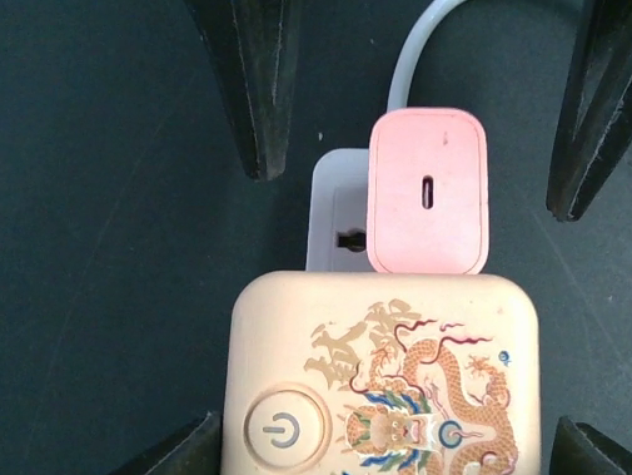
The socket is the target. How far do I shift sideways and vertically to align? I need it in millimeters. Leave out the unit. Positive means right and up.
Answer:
[-16, +28]
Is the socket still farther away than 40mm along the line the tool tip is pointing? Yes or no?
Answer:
Yes.
